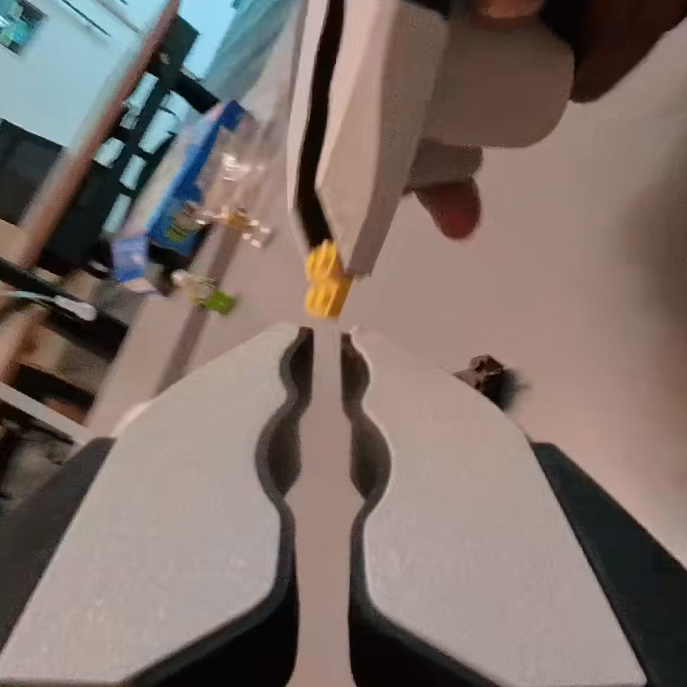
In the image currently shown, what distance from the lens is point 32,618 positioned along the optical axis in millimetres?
66

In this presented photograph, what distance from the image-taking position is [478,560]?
75 millimetres

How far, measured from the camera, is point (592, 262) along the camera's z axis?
0.237m

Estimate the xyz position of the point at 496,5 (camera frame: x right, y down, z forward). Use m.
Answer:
(0.032, -0.070, 0.143)

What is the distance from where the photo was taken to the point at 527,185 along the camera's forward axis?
28.9 centimetres

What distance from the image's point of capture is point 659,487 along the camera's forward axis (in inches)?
6.92

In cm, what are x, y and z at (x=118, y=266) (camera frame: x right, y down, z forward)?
(-24.4, -7.9, 71.1)

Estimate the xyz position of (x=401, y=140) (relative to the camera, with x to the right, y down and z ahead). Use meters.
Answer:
(0.012, -0.042, 0.142)

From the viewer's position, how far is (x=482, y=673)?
2.48 inches

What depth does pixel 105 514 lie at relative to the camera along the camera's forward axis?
0.080 meters

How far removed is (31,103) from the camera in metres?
4.836

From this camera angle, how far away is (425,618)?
68 millimetres
